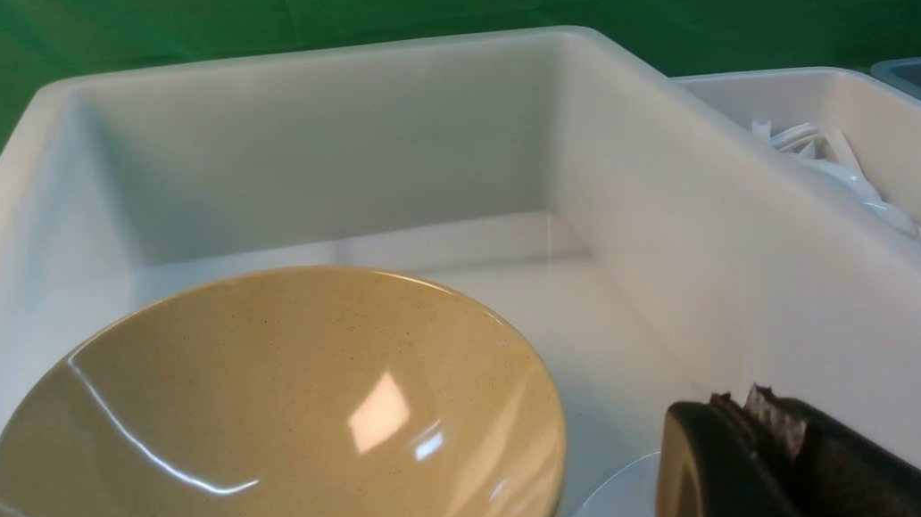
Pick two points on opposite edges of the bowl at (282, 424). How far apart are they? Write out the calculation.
Physical span: about 22.8 cm
Edge pixels: (12, 417), (563, 417)
Apparent span = 563 - 12 = 551 px
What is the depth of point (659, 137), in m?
0.489
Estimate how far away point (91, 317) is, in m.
0.484
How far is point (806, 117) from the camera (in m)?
0.718
